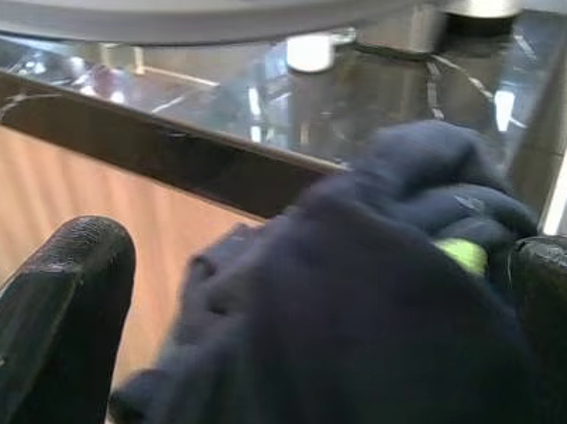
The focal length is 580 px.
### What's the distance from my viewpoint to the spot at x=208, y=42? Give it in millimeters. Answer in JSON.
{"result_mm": 141}

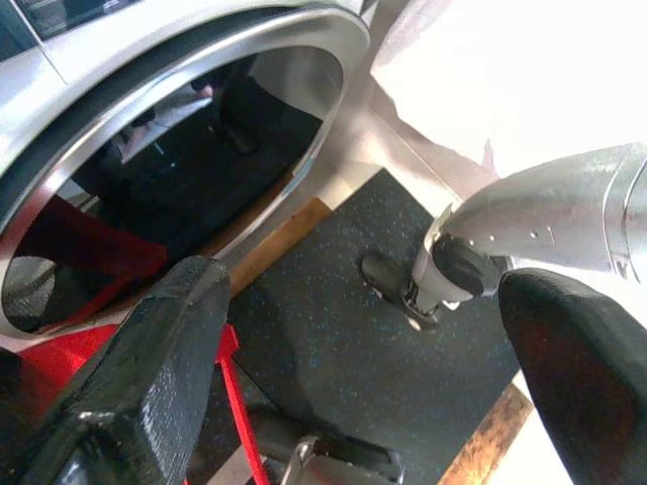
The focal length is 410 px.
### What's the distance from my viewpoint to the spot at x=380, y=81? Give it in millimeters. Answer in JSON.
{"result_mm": 503}

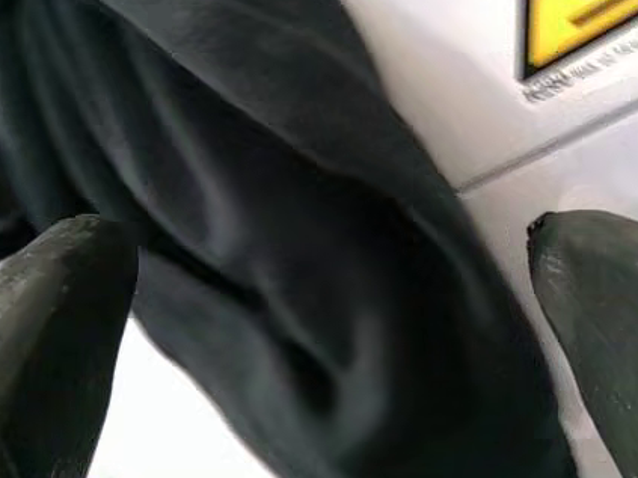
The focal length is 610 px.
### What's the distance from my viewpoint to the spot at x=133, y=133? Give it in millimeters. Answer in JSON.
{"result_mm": 145}

